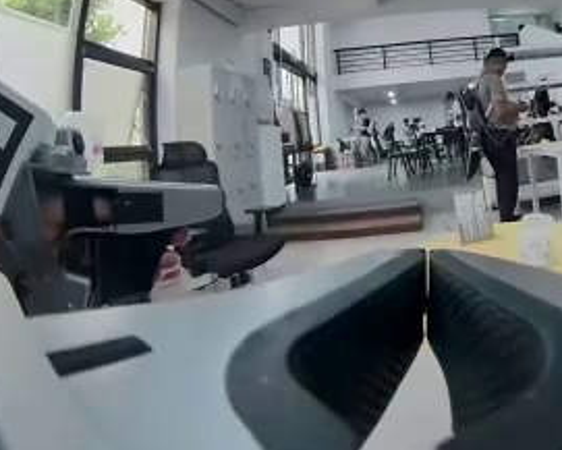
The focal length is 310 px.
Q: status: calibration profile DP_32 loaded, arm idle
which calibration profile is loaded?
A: The loaded calibration profile is DP_32.
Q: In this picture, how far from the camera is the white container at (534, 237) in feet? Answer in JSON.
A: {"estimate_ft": 1.7}
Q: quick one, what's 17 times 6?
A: It's 102
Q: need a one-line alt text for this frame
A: A gripper's view of a bright, open indoor space with an office chair, lockers and people in the background.
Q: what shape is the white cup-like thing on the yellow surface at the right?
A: It looks roughly cylindrical, like a small tumbler.
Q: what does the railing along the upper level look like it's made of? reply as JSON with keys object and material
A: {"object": "railing", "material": "metal"}
